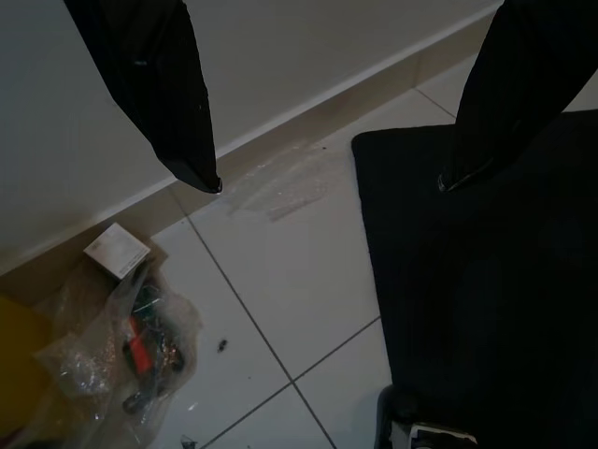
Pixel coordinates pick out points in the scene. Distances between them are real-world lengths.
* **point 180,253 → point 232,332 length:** 18 cm
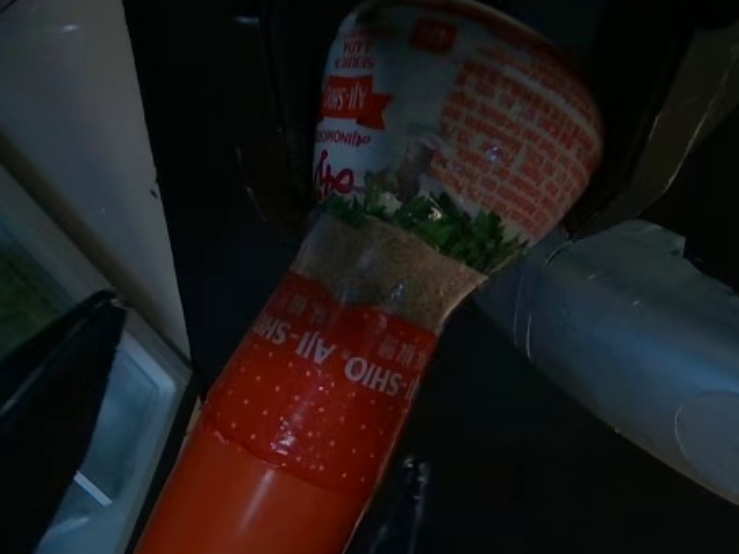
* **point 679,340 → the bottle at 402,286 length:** 21 cm
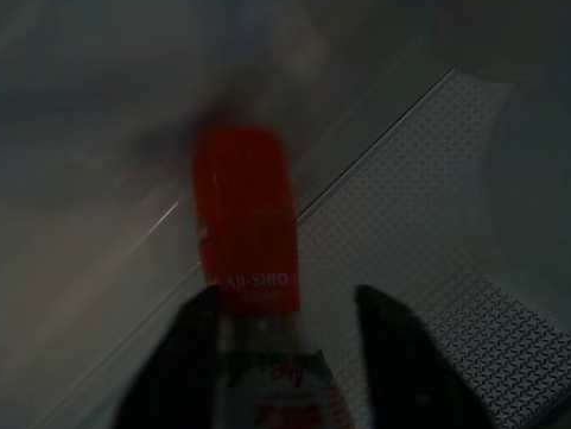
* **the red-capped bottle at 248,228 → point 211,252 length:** 1 cm
